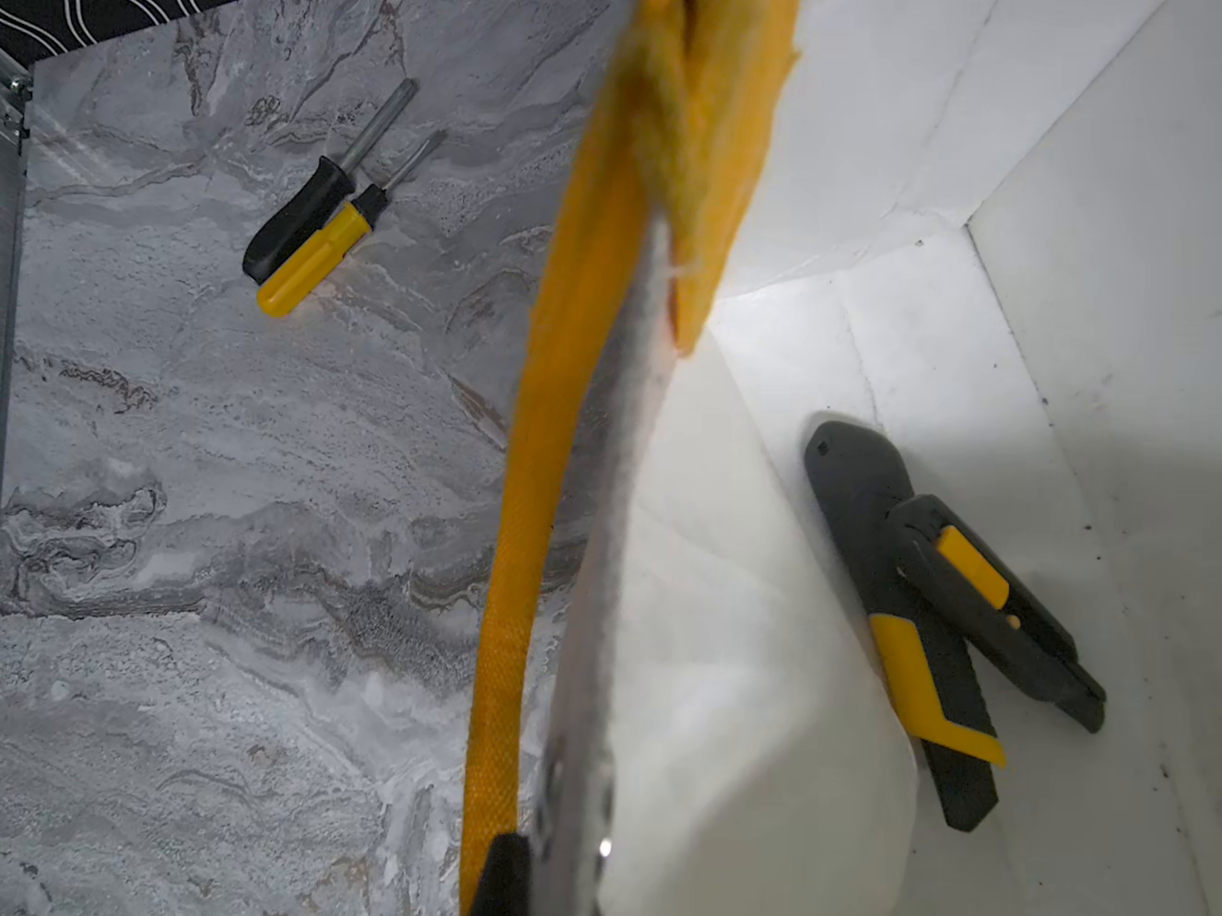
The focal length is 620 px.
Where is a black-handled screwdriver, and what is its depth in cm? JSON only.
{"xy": [329, 186], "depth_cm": 34.7}
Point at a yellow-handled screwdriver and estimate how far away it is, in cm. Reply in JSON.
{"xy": [323, 251], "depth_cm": 34.2}
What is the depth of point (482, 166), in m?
0.348
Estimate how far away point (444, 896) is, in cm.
28.0
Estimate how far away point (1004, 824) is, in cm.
24.5
